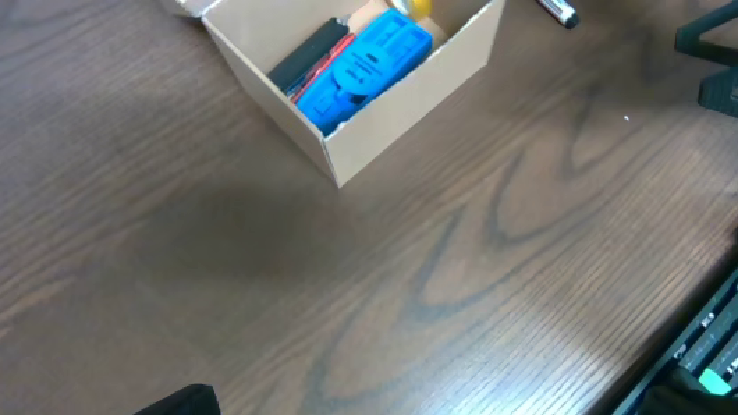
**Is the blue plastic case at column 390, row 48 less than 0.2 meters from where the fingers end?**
Nope.

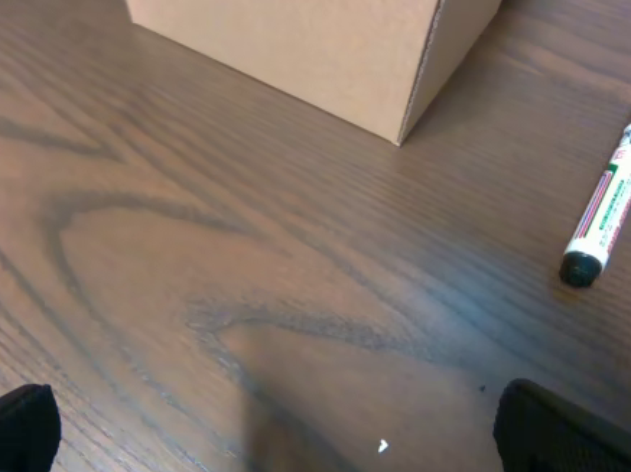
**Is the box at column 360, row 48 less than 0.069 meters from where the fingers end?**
Nope.

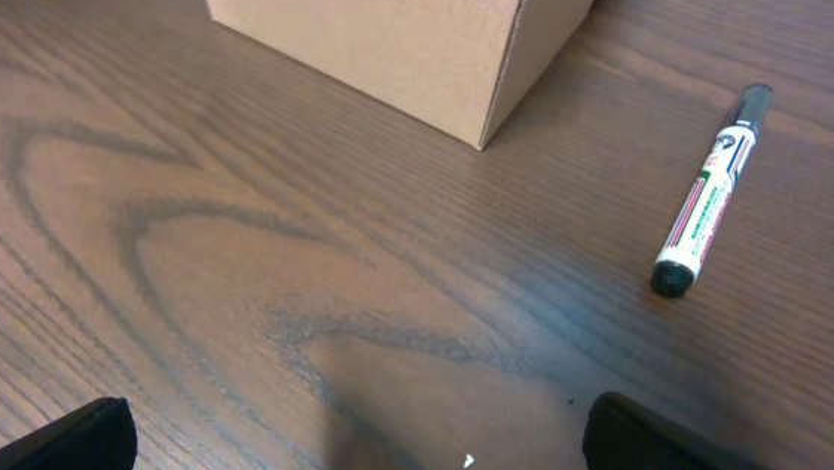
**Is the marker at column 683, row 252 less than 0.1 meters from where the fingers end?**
Nope.

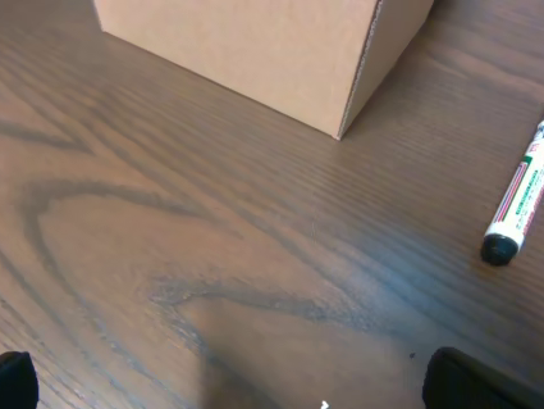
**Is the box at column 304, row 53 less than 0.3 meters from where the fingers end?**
Yep.

